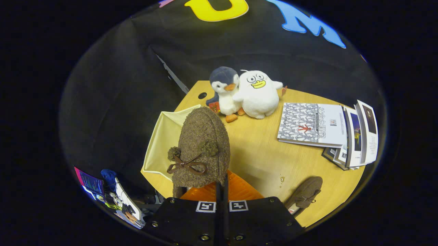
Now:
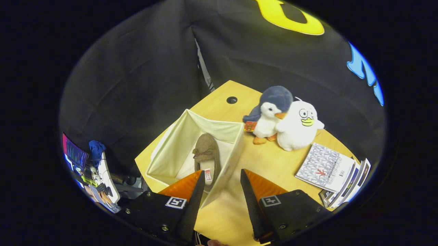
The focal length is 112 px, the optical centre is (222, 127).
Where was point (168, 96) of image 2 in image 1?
[154, 111]
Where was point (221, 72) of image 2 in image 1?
[187, 76]
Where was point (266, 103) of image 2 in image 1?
[213, 83]
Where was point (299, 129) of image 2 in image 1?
[254, 93]
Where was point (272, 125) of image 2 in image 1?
[230, 99]
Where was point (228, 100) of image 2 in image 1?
[199, 97]
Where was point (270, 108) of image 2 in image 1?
[217, 85]
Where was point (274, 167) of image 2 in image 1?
[254, 137]
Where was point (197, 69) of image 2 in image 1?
[170, 81]
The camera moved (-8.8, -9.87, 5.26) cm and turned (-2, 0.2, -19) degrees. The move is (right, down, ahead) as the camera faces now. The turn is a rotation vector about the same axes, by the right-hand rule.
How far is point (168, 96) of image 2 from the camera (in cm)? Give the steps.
Match in image 1: (154, 111)
Lens distortion: too large to triangulate
Estimated depth ≈ 76.8 cm
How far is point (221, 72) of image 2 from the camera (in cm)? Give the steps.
Match in image 1: (187, 76)
Lens distortion: too large to triangulate
Estimated depth ≈ 71.4 cm
